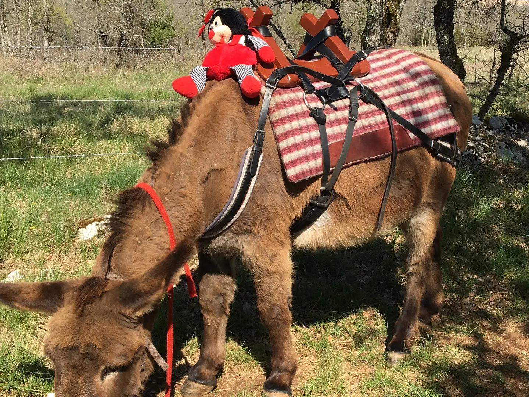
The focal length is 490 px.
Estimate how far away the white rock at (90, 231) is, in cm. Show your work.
Opposite edges: (78, 235), (106, 226)
Physical size: about 26.5 cm
Size in the image = sqrt((106 - 78)^2 + (235 - 226)^2) = 29 px
Depth = focal length * physical size / size in the image = 490 * 26.5 / 29 = 447.8 cm
